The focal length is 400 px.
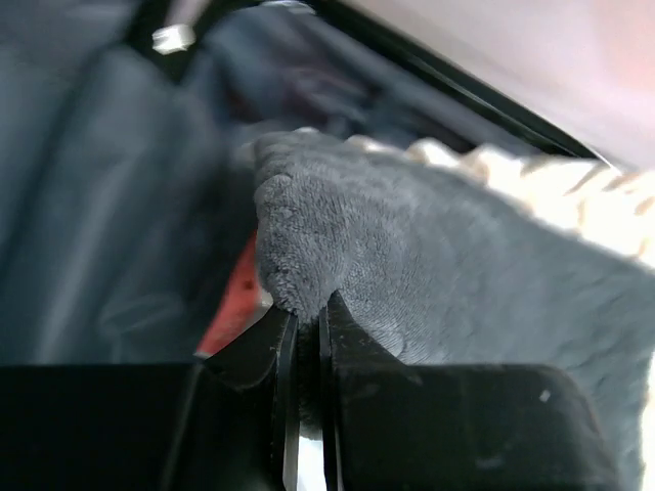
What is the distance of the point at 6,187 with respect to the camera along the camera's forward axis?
20.0 cm

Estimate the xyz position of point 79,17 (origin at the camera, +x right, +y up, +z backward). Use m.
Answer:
(-0.136, 0.126, -0.214)

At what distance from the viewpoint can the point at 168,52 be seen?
0.243 metres

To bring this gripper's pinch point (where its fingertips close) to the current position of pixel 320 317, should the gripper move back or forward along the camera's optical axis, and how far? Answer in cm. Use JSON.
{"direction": "back", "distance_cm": 3.9}

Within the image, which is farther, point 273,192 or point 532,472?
point 273,192

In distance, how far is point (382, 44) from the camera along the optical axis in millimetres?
306

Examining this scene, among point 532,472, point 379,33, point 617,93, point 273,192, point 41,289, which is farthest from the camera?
point 617,93

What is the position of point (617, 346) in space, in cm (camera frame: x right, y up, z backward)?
(20.4, -6.7, -28.1)

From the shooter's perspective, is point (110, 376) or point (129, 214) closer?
point (110, 376)

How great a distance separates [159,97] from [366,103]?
18.0cm

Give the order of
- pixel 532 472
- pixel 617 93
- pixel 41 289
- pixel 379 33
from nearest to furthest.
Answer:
1. pixel 532 472
2. pixel 41 289
3. pixel 379 33
4. pixel 617 93

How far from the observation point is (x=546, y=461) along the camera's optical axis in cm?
2.9

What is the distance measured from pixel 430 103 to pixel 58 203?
0.926ft

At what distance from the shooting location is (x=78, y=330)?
0.738ft

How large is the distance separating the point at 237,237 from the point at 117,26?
156mm

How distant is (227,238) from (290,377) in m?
0.240

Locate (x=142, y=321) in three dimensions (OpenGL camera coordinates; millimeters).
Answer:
(-126, -47, -268)

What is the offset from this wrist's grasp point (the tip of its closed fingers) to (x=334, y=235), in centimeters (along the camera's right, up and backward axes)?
(0.7, 2.2, -0.2)

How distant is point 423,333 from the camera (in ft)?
0.590

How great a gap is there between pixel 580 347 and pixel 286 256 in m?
0.243

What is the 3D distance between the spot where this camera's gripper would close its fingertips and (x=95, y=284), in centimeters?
15.3

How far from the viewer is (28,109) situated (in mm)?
202

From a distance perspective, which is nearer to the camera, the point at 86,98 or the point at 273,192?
the point at 273,192

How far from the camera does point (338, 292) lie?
5.40 inches

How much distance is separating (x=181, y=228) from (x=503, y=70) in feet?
1.237

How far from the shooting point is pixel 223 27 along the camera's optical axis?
270mm

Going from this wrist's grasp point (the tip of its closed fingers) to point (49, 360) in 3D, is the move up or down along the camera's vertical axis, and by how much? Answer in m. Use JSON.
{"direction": "down", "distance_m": 0.042}
